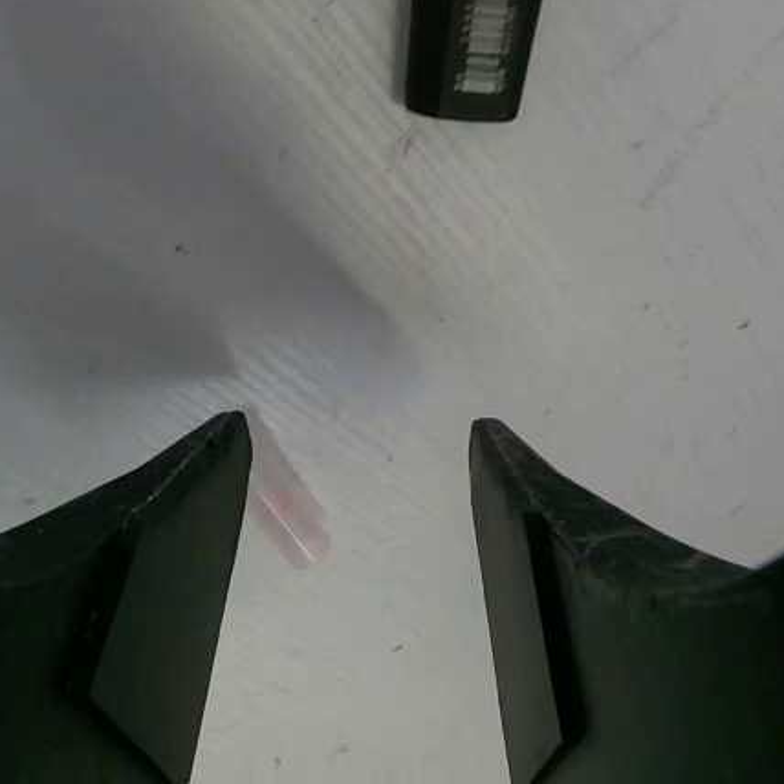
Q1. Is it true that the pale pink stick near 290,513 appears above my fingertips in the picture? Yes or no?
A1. No

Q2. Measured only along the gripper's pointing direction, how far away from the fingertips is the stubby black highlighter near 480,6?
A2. 5.0 centimetres

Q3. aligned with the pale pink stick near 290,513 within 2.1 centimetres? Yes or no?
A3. No

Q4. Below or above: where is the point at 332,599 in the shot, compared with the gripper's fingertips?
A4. Below

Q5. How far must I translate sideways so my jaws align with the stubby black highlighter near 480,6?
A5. 2.3 centimetres to the right

